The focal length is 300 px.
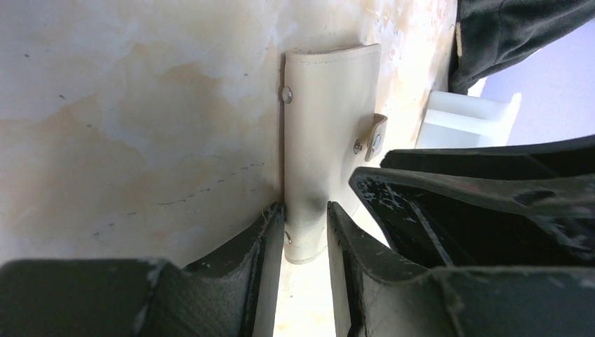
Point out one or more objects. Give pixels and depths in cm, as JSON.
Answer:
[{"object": "white tray", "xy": [466, 119], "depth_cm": 29.5}, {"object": "card holder", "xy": [330, 126], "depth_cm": 13.5}]

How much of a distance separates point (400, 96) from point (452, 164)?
125mm

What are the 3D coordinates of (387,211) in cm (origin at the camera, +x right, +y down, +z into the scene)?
(3.8, 1.9, 13.4)

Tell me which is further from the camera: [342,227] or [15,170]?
[342,227]

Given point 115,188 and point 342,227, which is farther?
point 342,227

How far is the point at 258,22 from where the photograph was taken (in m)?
0.11

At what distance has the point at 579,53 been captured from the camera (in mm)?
650

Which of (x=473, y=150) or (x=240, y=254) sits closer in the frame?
(x=240, y=254)

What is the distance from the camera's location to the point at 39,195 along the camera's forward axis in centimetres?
7.0

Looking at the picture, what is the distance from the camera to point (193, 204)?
0.356ft

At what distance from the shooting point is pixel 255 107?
4.69 inches

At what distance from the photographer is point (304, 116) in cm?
12.7

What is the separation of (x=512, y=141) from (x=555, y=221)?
0.73m

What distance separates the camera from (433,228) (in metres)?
0.12

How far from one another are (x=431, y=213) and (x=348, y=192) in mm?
62

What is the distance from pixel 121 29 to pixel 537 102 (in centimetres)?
83.2

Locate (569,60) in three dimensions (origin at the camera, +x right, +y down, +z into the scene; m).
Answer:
(0.584, -0.236, 0.656)

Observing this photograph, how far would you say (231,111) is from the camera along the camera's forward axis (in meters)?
0.11
